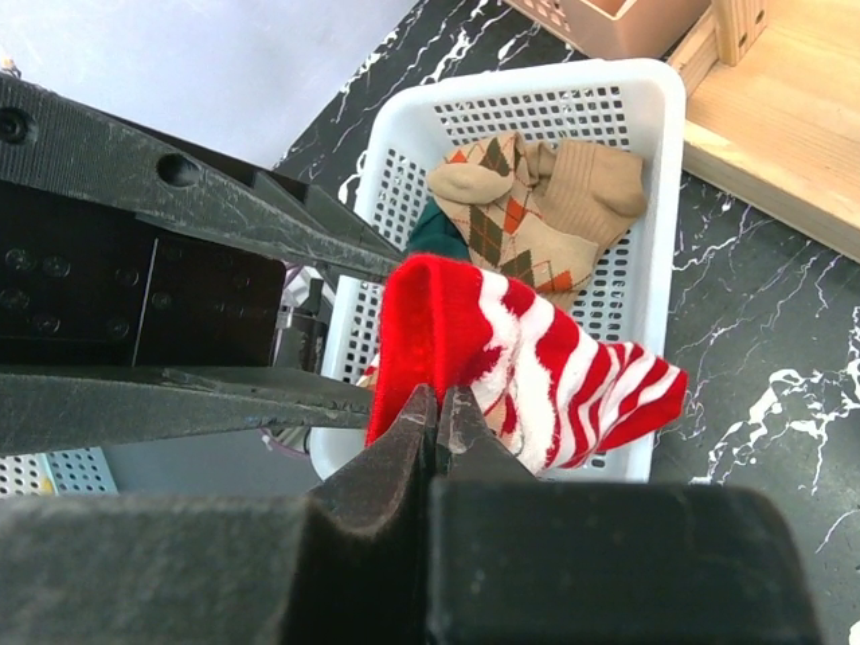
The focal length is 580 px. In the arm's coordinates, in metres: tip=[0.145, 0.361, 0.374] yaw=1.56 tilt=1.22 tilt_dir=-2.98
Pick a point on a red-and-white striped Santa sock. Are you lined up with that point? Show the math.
Red-and-white striped Santa sock: pixel (583, 393)
Spot straight below the gripper: (623, 464)
Gap right in the image: about 0.024 m (measured parallel to the ground, though from here the point appears left of the landing spot)
Gap up in the image: about 0.008 m
Image right, in the arm's axes = (cos(yaw), sin(yaw)) = (cos(1.56), sin(1.56)) = (0.011, 1.000)
Image up, in the arm's axes = (-sin(yaw), cos(yaw)) = (-1.000, 0.011)
Move = gap right * image right + gap up * image up = 0.024 * (0.011, 1.000) + 0.008 * (-1.000, 0.011) = (-0.008, 0.024) m
Goal = tip + move = (0.145, 0.361) + (-0.008, 0.024) = (0.137, 0.385) m
Distance to move = sqrt((-0.008)^2 + 0.024^2) = 0.025 m
Lined up (within 0.02 m)? 0.025 >= 0.02, so no
